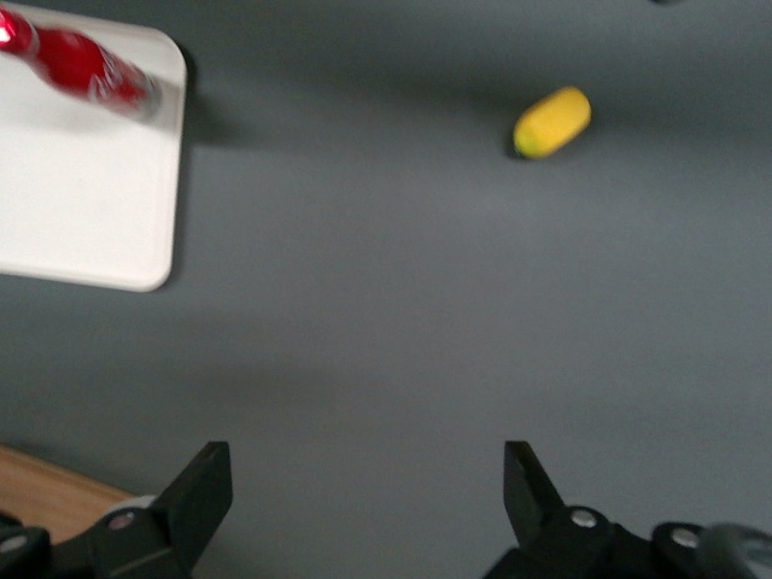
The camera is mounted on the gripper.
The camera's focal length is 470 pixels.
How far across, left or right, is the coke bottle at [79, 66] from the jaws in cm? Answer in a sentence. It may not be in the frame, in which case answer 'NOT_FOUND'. The left-right offset of the coke bottle at [79, 66] with respect to the end effector is 23.5 centimetres left.
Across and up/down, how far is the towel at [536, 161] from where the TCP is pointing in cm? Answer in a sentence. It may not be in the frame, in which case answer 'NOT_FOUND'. NOT_FOUND
